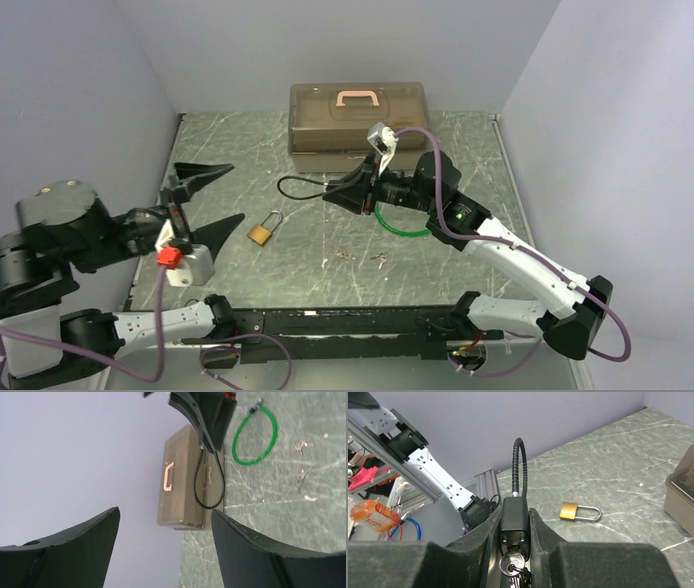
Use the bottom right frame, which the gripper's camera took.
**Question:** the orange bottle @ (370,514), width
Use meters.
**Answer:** About 0.107 m across.

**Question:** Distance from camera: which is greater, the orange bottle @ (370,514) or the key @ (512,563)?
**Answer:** I think the orange bottle.

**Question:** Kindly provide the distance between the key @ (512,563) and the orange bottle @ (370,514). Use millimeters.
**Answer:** Somewhere around 838 mm.

